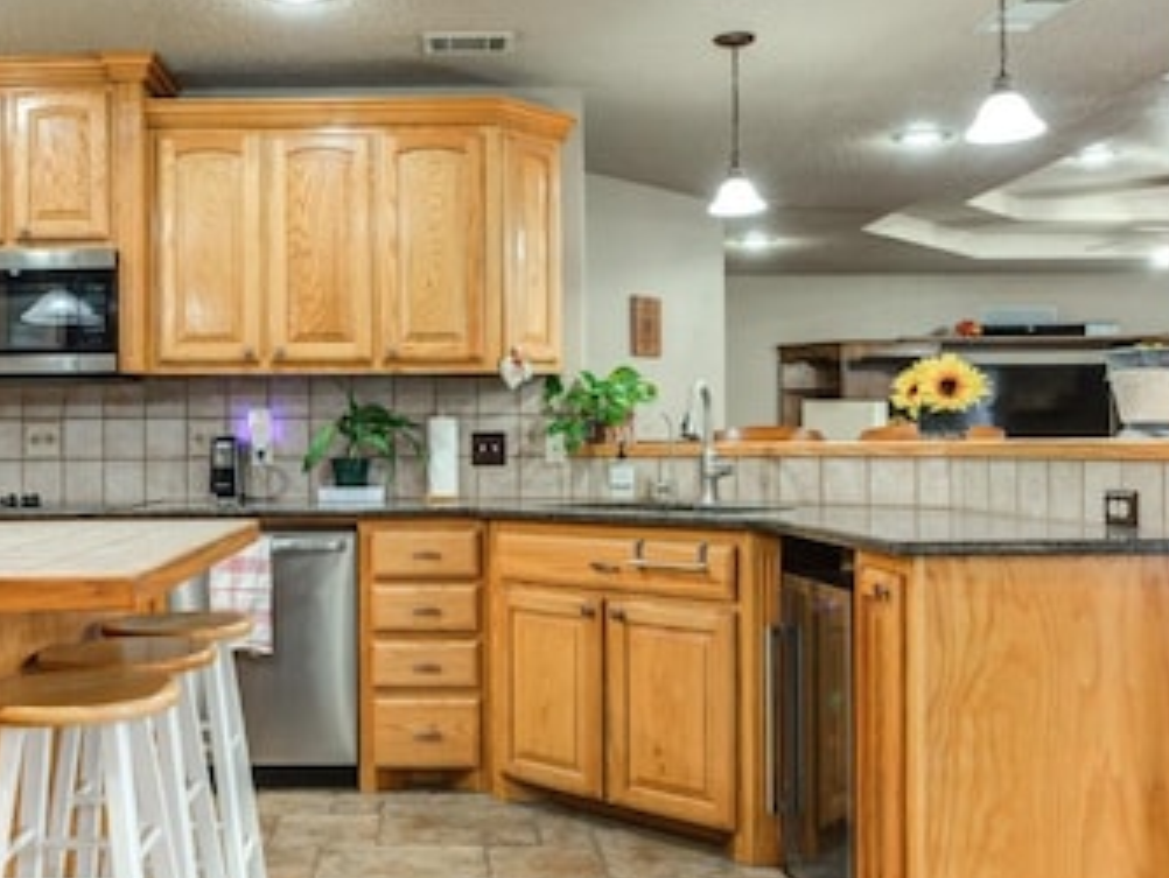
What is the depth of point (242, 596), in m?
3.846
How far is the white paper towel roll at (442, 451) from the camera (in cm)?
439.1
